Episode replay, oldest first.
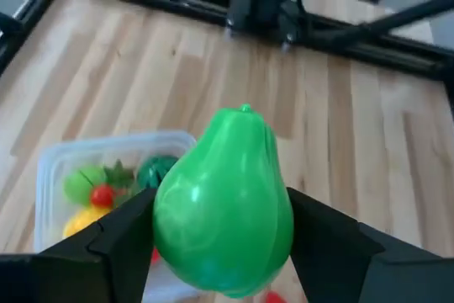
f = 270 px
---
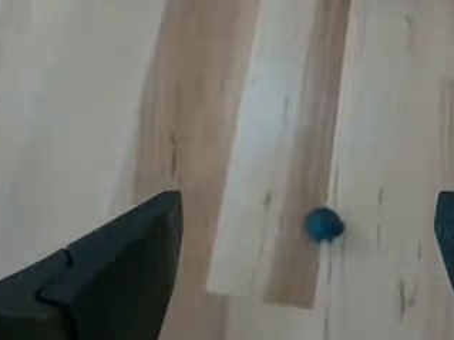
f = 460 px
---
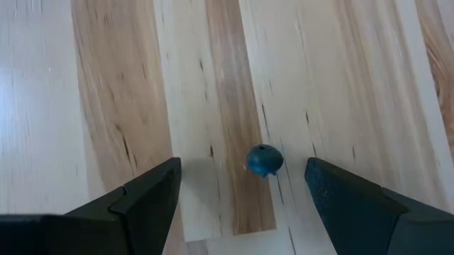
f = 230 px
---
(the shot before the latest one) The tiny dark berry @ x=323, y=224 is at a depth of 18.7 cm.
